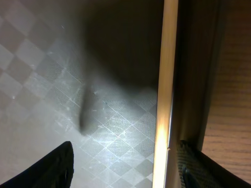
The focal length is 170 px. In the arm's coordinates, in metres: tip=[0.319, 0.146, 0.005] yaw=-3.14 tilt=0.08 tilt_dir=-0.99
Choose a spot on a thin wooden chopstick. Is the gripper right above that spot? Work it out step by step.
Thin wooden chopstick: at (167, 78)
Where the gripper would land: (122, 139)
Gap right in the image ≈ 0.024 m
Gap up in the image ≈ 0.042 m
Image right, in the arm's axes = (cos(yaw), sin(yaw)) = (cos(-3.14), sin(-3.14)) = (-1.000, -0.002)
Image up, in the arm's axes = (-sin(yaw), cos(yaw)) = (0.002, -1.000)
Move = gap right · image right + gap up · image up = 0.024 · (-1.000, -0.002) + 0.042 · (0.002, -1.000) = (-0.024, -0.042) m
New position = tip + move = (0.319, 0.146) + (-0.024, -0.042) = (0.295, 0.104) m
Distance to move = √((-0.024)² + (-0.042)²) = 0.048 m
Lined up (within 0.02 m)? 0.048 ≥ 0.02, so no
